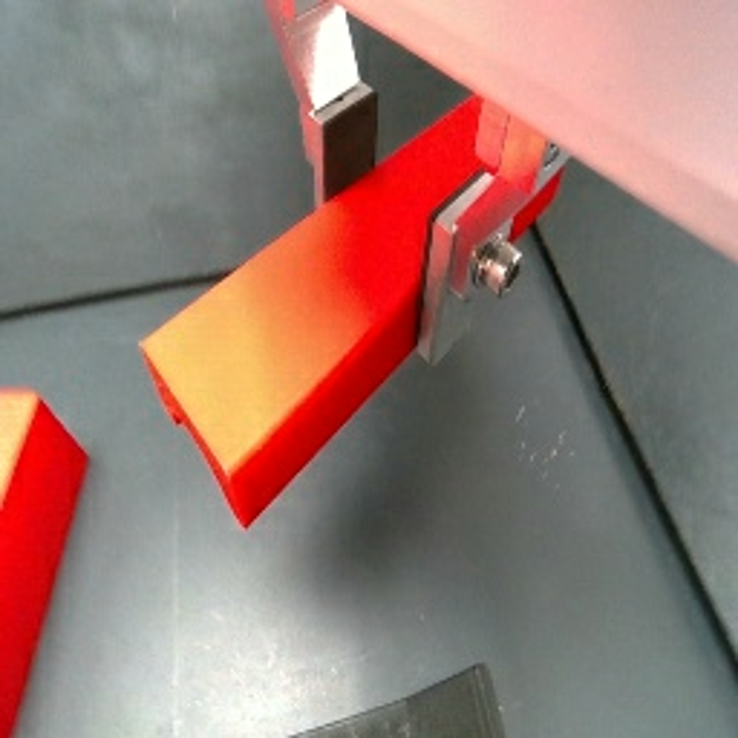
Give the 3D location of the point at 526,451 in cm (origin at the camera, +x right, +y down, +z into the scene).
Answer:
(9.3, 3.3, 25.4)

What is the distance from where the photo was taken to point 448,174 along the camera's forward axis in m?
0.147

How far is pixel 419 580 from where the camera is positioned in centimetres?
22.3

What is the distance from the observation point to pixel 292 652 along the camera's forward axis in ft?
0.683

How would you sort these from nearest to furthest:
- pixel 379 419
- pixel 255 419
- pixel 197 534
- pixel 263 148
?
pixel 255 419 < pixel 197 534 < pixel 379 419 < pixel 263 148

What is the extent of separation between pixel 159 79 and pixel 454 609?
281 mm

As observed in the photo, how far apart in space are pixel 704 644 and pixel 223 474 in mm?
237

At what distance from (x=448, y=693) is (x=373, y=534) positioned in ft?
0.227

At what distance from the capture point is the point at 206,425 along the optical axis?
0.100 metres

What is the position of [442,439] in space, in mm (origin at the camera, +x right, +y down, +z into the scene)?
(46, 29, 256)

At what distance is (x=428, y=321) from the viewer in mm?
126

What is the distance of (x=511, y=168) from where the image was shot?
10.4 cm

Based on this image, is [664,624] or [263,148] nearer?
[664,624]

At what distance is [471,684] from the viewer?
173 mm

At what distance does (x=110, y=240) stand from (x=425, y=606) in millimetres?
249

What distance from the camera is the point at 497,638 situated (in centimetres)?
21.2

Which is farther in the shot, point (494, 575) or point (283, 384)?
point (494, 575)

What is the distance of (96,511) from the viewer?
23.6cm

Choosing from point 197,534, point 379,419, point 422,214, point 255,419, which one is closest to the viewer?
point 255,419

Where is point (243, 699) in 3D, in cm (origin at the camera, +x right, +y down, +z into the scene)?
(-5.2, 11.0, 20.0)

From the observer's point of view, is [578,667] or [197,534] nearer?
[578,667]

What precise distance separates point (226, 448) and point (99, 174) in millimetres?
246

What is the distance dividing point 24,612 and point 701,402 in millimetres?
332
